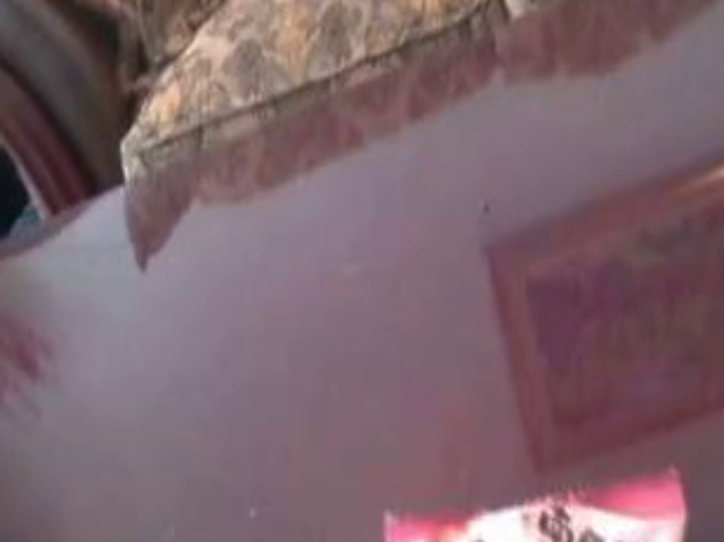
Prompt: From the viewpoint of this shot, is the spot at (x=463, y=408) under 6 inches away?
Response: no

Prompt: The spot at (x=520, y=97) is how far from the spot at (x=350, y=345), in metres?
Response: Approximately 0.204 metres.

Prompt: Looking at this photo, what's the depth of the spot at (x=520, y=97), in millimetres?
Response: 516 millimetres or so.

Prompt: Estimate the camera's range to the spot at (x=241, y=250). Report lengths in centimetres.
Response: It's 50.6 centimetres away.

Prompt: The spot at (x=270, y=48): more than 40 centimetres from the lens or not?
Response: yes

